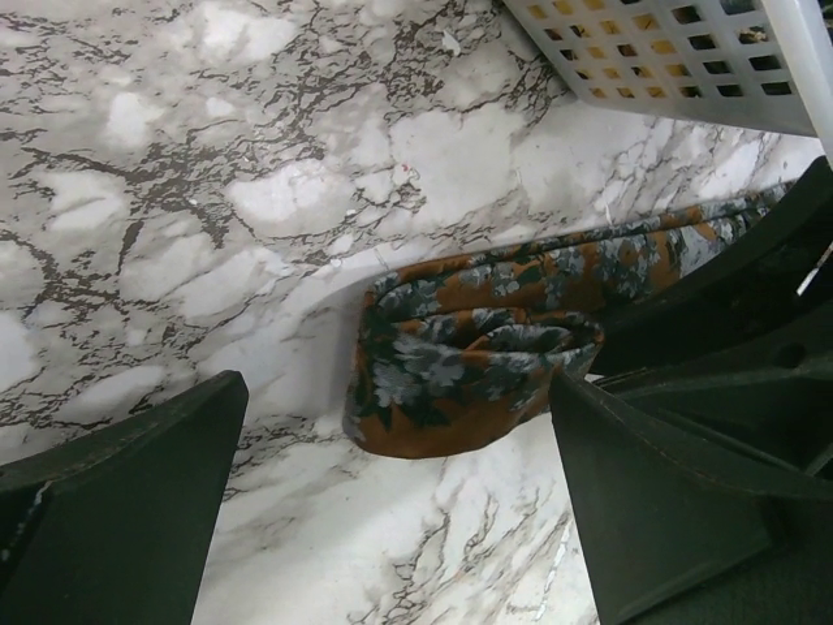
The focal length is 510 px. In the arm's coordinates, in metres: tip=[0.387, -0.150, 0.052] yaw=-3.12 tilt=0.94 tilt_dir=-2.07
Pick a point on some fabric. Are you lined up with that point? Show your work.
Fabric: pixel (466, 335)
Where the gripper would land if lowered straight down: (397, 383)
Gap right in the image ≈ 0.039 m
Gap up in the image ≈ 0.009 m
Image right, in the arm's axes = (cos(yaw), sin(yaw)) = (cos(-3.12), sin(-3.12)) = (-1.000, -0.022)
Image up, in the arm's axes = (-sin(yaw), cos(yaw)) = (0.022, -1.000)
Move = gap right × image right + gap up × image up = 0.039 × (-1.000, -0.022) + 0.009 × (0.022, -1.000) = (-0.039, -0.010) m
Target = tip + move = (0.387, -0.150) + (-0.039, -0.010) = (0.348, -0.160) m
Distance to move = √((-0.039)² + (-0.010)²) = 0.040 m
Lined up (within 0.02 m)? 0.040 ≥ 0.02, so no
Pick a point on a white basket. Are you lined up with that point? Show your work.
White basket: pixel (719, 61)
Where the gripper would land if lowered straight down: (397, 383)
Gap right in the image ≈ 0.080 m
Gap up in the image ≈ 0.092 m
Image right, in the arm's axes = (cos(yaw), sin(yaw)) = (cos(-3.12), sin(-3.12)) = (-1.000, -0.022)
Image up, in the arm's axes = (-sin(yaw), cos(yaw)) = (0.022, -1.000)
Move = gap right × image right + gap up × image up = 0.080 × (-1.000, -0.022) + 0.092 × (0.022, -1.000) = (-0.078, -0.094) m
Target = tip + move = (0.387, -0.150) + (-0.078, -0.094) = (0.309, -0.244) m
Distance to move = √((-0.078)² + (-0.094)²) = 0.122 m
Lined up (within 0.02 m)? 0.122 ≥ 0.02, so no
